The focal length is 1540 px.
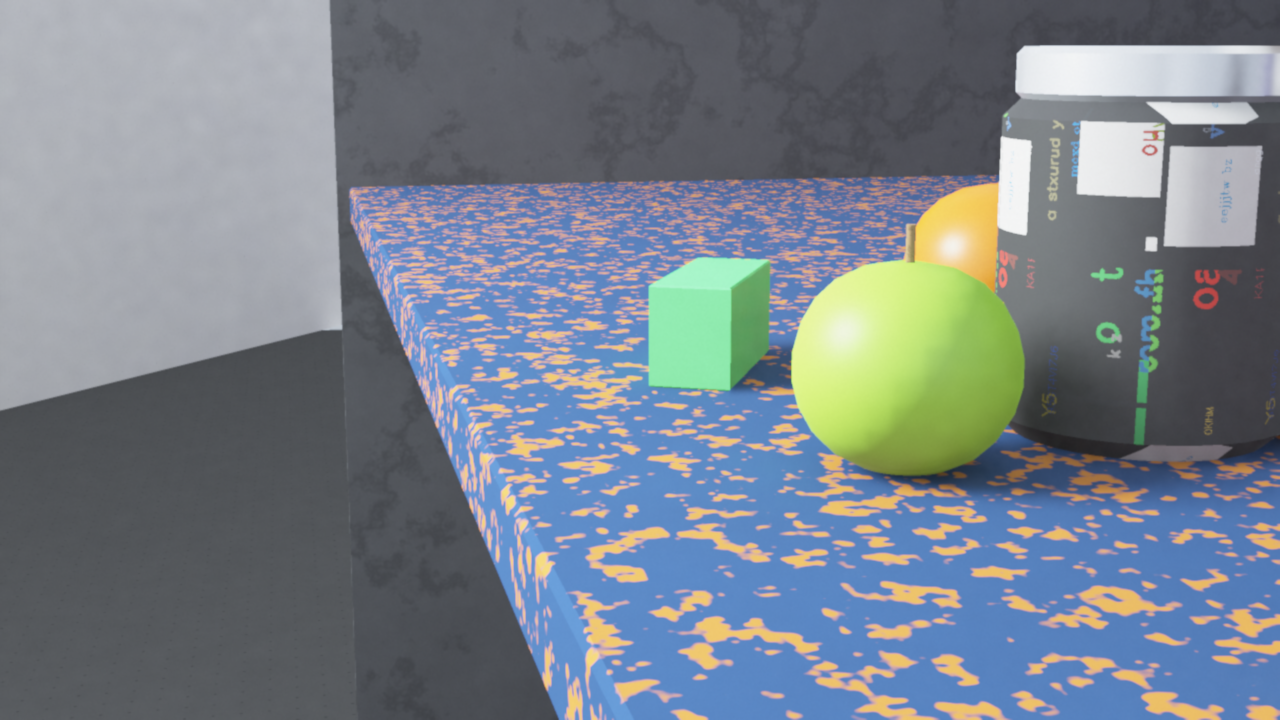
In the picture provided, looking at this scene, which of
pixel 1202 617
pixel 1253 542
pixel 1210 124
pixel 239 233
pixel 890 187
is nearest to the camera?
pixel 1202 617

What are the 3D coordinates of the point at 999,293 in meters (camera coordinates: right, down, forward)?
(0.106, -0.020, 0.455)

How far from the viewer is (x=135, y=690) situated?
2122 mm

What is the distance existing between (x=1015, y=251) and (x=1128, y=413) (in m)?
0.056

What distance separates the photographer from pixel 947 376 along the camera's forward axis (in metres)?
0.385

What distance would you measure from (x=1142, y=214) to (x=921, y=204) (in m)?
0.751

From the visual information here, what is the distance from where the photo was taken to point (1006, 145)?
447mm

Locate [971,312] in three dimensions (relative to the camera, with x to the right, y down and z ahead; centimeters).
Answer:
(8.4, -1.2, 39.1)

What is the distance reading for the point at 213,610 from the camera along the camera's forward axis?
2.426 m

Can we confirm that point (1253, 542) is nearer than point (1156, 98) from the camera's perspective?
Yes

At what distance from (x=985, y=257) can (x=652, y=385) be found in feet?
0.408

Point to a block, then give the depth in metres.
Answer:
(708, 323), 0.514 metres

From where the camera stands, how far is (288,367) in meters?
4.299

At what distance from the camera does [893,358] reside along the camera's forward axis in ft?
1.265

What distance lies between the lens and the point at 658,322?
51.8 cm

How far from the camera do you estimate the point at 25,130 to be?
3.776 m

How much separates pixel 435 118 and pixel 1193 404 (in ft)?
3.180

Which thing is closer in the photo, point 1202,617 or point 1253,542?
point 1202,617
